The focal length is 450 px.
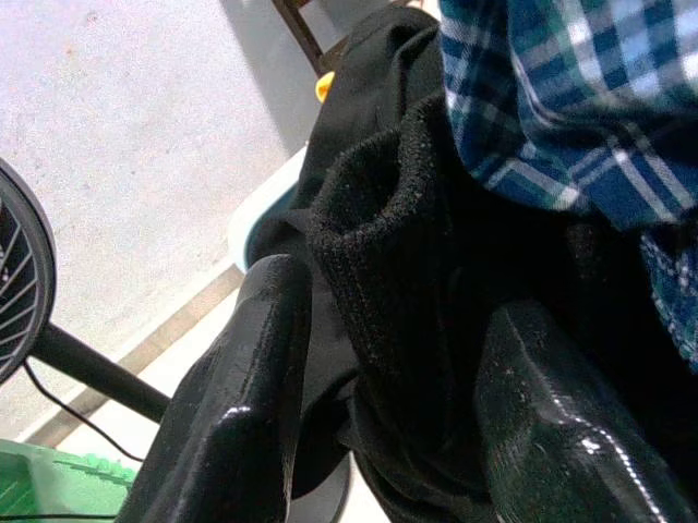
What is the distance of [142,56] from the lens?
86.0 cm

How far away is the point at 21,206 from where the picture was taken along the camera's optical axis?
37.9 centimetres

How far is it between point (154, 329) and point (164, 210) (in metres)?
0.296

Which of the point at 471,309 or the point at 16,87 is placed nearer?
the point at 471,309

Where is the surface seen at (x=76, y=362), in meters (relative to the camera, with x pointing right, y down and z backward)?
(-0.333, 0.124, -0.530)

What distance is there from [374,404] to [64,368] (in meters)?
0.563

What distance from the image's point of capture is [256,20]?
3.087ft

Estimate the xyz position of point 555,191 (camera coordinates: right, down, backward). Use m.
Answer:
(0.035, -0.012, -0.076)

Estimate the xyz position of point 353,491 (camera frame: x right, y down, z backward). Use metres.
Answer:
(0.003, 0.415, -0.782)

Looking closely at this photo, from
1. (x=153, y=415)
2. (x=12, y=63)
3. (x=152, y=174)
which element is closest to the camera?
(x=153, y=415)

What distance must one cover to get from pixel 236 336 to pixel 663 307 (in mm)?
68

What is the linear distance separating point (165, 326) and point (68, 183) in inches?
15.33

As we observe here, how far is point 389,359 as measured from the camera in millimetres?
77

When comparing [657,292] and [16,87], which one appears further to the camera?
[16,87]

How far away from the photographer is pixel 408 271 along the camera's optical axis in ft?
0.224

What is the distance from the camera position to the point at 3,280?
0.351 m

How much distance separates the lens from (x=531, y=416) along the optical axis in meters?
0.061

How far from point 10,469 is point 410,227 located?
868 mm

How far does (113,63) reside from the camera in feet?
2.765

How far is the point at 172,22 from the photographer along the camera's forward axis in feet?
2.842

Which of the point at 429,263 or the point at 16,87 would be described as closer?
the point at 429,263

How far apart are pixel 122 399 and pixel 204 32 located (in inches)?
28.60

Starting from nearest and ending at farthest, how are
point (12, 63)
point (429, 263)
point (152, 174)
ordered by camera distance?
point (429, 263), point (12, 63), point (152, 174)
